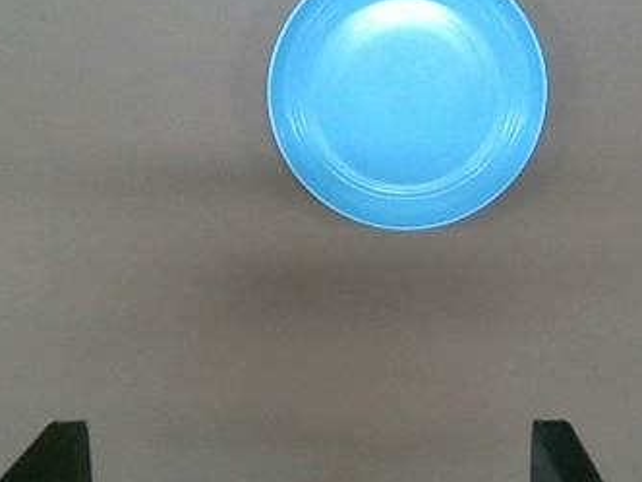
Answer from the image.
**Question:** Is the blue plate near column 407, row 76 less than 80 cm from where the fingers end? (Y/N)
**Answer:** Y

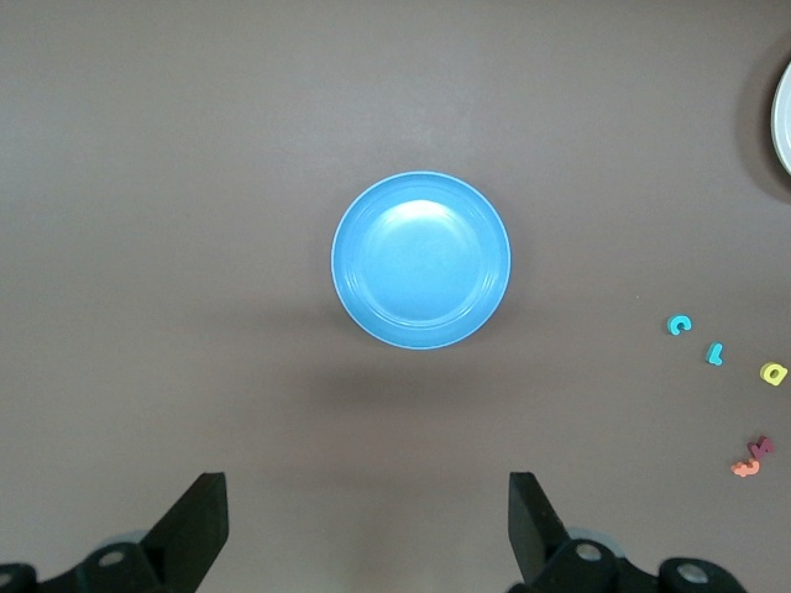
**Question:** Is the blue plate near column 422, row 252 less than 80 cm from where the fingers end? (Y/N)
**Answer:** Y

